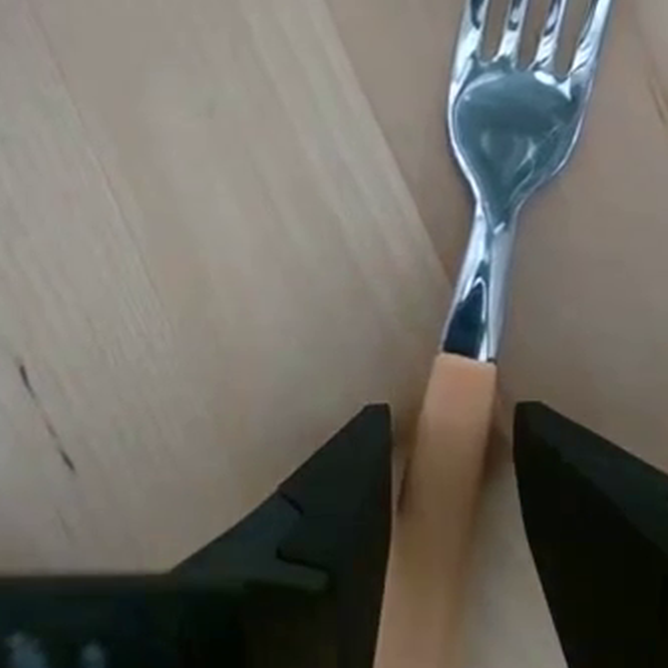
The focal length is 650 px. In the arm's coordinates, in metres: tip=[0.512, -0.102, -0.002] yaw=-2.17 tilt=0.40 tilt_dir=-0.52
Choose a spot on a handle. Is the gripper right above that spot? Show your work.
Handle: pixel (421, 619)
Spot straight below the gripper: (462, 434)
Error right in the picture: about -0.006 m
Error up in the picture: about -0.028 m
Picture right, in the arm's axes = (cos(yaw), sin(yaw)) = (cos(-2.17), sin(-2.17)) = (-0.564, -0.826)
Picture up, in the arm's axes = (-sin(yaw), cos(yaw)) = (0.826, -0.564)
Move = error right * picture right + error up * picture up = -0.006 * (-0.564, -0.826) + (-0.028) * (0.826, -0.564) = (-0.020, 0.021) m
Goal = tip + move = (0.512, -0.102) + (-0.020, 0.021) = (0.492, -0.081) m
Length of the move = sqrt((-0.020)^2 + 0.021^2) = 0.029 m
Lined up (within 0.02 m)? 0.029 >= 0.02, so no
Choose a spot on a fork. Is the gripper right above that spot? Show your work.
Fork: pixel (517, 104)
Spot straight below the gripper: (462, 434)
Error right in the picture: about 0.009 m
Error up in the picture: about 0.053 m
Picture right, in the arm's axes = (cos(yaw), sin(yaw)) = (cos(-2.17), sin(-2.17)) = (-0.564, -0.826)
Picture up, in the arm's axes = (-sin(yaw), cos(yaw)) = (0.826, -0.564)
Move = error right * picture right + error up * picture up = 0.009 * (-0.564, -0.826) + 0.053 * (0.826, -0.564) = (0.039, -0.037) m
Goal = tip + move = (0.512, -0.102) + (0.039, -0.037) = (0.551, -0.139) m
Length of the move = sqrt(0.039^2 + (-0.037)^2) = 0.054 m
Lined up (within 0.02 m)? 0.054 >= 0.02, so no
